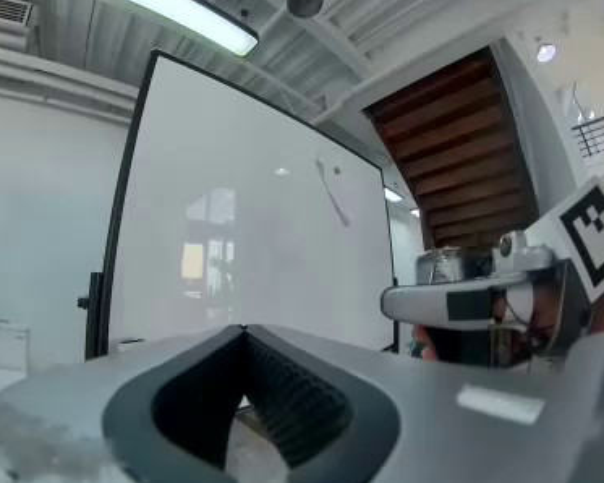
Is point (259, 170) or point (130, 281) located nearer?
point (130, 281)

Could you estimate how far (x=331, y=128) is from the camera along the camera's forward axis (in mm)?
2465

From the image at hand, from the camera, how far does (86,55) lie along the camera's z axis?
111.6cm

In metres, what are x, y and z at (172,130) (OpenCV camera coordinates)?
(-0.289, -0.252, 0.465)

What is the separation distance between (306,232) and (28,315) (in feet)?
6.515

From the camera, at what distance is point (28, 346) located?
1.015 metres

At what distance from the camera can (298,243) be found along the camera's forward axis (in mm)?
745

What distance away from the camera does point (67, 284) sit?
1.291m

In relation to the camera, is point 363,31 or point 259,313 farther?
point 363,31

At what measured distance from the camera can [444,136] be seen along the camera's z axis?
2.317 m

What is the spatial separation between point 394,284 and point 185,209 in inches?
41.70

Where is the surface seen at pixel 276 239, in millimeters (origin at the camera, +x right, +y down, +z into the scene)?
(-70, -6, 679)

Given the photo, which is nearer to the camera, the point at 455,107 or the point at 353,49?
the point at 353,49

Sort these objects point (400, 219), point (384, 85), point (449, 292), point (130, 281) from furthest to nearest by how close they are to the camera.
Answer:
point (400, 219) → point (384, 85) → point (130, 281) → point (449, 292)

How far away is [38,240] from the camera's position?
3.727 feet

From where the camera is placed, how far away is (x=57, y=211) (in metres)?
1.248

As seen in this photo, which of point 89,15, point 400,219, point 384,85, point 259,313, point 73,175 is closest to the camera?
point 259,313

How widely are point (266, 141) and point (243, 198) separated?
8.35 inches

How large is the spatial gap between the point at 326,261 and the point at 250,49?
1347 mm

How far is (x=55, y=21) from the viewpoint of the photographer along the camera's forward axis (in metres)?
0.719

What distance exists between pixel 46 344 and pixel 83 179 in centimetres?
133.4

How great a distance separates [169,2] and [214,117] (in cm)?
102.0

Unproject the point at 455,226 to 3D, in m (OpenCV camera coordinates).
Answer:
(1.956, -0.135, 3.047)
